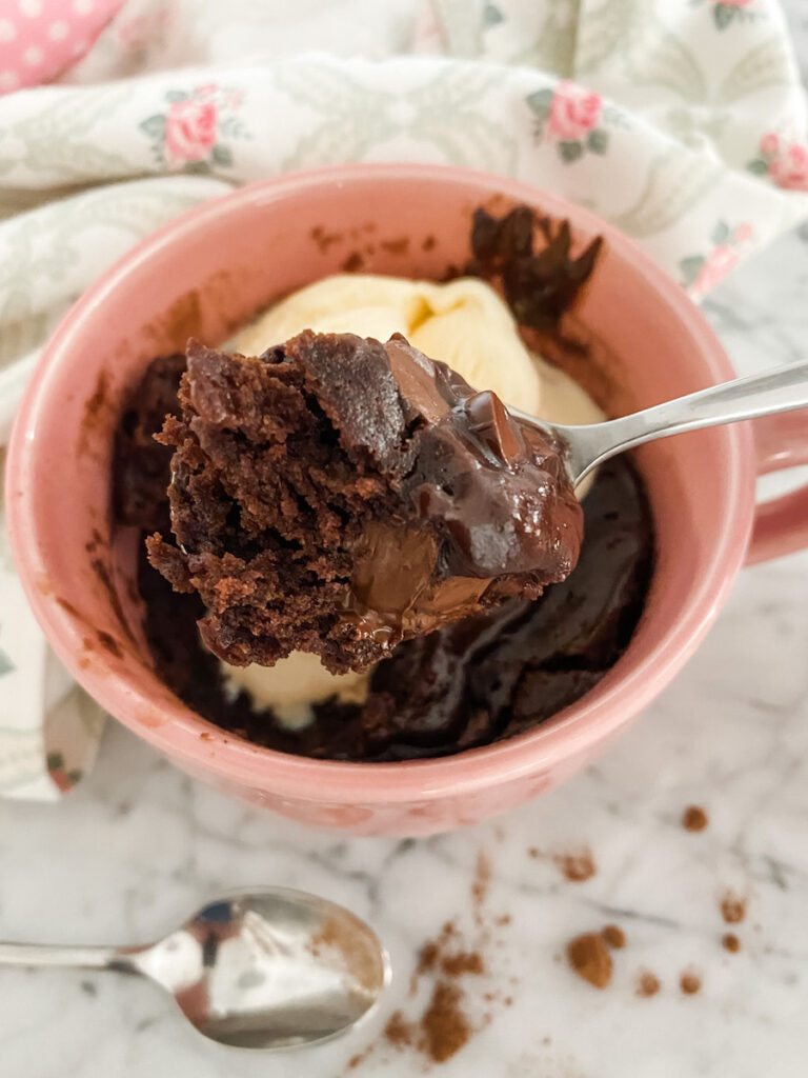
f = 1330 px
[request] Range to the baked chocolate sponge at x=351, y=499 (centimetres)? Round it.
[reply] 17 cm
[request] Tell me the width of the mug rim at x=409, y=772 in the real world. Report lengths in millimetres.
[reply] 94 mm
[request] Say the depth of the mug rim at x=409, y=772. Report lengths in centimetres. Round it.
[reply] 16 cm
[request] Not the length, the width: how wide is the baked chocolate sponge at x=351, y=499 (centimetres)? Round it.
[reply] 5 cm
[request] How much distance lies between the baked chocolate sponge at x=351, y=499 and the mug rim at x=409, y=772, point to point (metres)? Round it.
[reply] 0.03 m
